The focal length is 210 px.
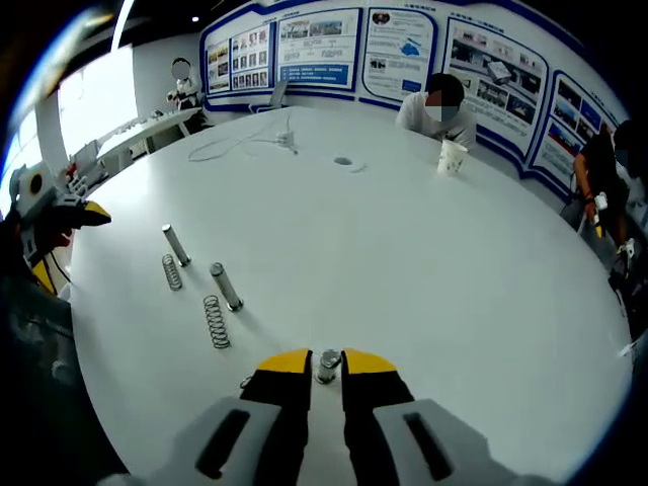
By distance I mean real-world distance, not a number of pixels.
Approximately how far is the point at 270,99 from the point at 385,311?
2.881m

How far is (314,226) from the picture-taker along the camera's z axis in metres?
0.281

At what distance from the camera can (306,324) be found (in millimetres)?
186

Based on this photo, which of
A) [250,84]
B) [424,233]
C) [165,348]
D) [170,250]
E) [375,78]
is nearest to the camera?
[165,348]

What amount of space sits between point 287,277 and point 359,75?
2.294 meters

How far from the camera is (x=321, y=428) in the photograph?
12.1 centimetres

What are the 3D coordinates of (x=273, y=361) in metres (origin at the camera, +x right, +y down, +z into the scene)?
(-0.026, 0.053, 0.089)

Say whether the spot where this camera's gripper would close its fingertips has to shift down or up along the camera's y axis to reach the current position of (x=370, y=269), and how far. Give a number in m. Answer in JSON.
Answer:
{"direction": "up", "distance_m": 0.039}

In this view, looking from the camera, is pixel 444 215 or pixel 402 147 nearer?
pixel 444 215

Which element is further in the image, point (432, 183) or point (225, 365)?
point (432, 183)

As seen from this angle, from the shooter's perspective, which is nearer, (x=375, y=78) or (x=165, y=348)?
(x=165, y=348)

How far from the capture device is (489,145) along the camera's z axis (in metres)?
1.333

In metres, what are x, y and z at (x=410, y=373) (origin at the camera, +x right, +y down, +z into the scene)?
(0.073, 0.110, 0.156)

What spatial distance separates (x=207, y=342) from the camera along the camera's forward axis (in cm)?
16.1

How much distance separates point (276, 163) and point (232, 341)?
0.367 meters

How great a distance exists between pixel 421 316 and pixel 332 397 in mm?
119

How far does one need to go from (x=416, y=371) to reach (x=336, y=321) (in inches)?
3.52

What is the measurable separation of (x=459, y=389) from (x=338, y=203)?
0.294 metres

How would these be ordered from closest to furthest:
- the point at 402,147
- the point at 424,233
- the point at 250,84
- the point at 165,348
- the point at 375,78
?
the point at 165,348
the point at 424,233
the point at 402,147
the point at 375,78
the point at 250,84

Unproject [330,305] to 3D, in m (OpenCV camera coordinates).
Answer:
(0.003, 0.054, 0.202)

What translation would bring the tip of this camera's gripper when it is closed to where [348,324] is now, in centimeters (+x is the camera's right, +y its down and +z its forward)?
(1.6, 0.8, 6.4)

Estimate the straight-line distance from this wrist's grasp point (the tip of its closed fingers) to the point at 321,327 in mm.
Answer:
61

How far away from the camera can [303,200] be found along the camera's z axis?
32.2cm

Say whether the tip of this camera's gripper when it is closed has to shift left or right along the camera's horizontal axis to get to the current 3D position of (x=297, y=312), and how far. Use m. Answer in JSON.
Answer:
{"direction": "left", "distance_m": 0.033}

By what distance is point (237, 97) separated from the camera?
8.720 feet

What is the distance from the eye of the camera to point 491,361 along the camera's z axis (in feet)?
0.505

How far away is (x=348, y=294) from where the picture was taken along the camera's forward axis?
0.212 m
